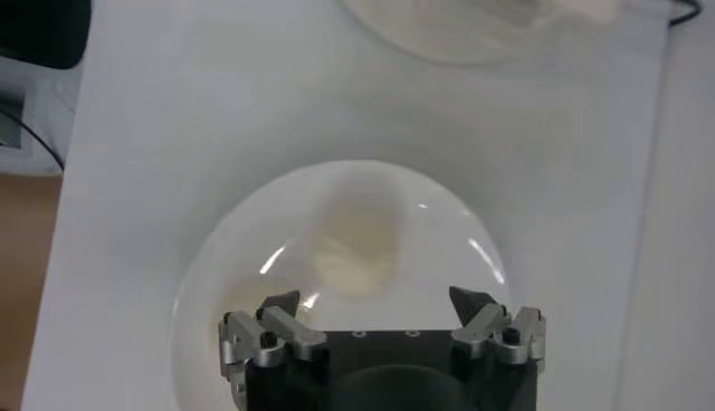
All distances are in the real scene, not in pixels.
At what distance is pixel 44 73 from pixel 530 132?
890 mm

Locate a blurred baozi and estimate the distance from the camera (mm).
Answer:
(355,256), 342 mm

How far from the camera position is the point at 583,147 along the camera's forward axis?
408 millimetres

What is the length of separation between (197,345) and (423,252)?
0.705 ft

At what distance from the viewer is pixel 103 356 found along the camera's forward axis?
29.6 centimetres

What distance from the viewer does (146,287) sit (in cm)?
30.4

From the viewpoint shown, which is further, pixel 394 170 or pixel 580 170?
pixel 580 170

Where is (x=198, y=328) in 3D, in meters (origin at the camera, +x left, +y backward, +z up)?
(0.133, -0.301, -0.096)

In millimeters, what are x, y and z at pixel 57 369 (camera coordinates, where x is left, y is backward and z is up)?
(240, -289, -124)

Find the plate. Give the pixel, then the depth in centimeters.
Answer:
(246,246), 30.9 centimeters

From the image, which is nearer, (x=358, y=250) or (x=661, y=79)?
(x=358, y=250)

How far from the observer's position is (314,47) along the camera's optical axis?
334mm

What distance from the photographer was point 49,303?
0.29 m

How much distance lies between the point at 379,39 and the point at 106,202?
0.28m

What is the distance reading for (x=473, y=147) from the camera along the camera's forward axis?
37.5 centimetres

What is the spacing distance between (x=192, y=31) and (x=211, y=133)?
0.09 m

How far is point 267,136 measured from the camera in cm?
32.6

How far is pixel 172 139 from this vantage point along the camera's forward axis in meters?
0.31

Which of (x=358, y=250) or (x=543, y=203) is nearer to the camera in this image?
(x=358, y=250)
